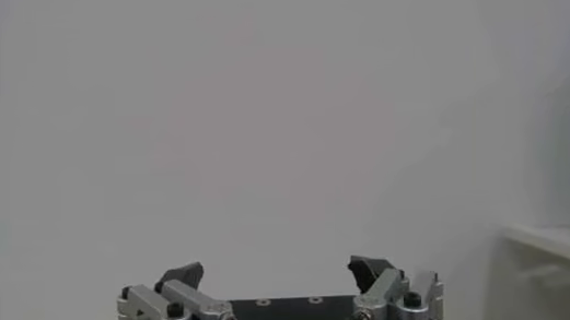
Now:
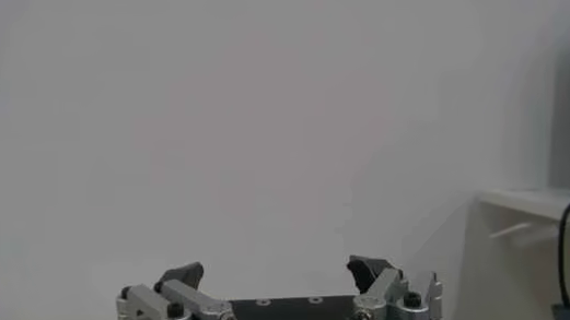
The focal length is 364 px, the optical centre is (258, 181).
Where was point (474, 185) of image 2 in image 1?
[497, 221]
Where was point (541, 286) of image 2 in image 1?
out of view
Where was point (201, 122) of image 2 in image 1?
[210, 157]
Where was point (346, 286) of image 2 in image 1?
out of view
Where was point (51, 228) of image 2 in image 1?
[63, 261]
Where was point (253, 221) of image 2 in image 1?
[262, 257]
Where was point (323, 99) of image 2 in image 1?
[334, 133]
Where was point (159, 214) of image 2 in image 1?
[167, 249]
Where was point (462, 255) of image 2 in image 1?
[485, 296]
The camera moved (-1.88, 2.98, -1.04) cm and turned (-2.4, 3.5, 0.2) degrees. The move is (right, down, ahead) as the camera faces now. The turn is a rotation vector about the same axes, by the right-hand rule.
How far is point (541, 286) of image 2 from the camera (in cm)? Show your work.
In image 1: out of view, so can't triangulate
Estimated depth: about 52.8 cm
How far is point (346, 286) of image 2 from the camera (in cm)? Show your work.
In image 1: out of view, so can't triangulate
Estimated depth: about 57.1 cm
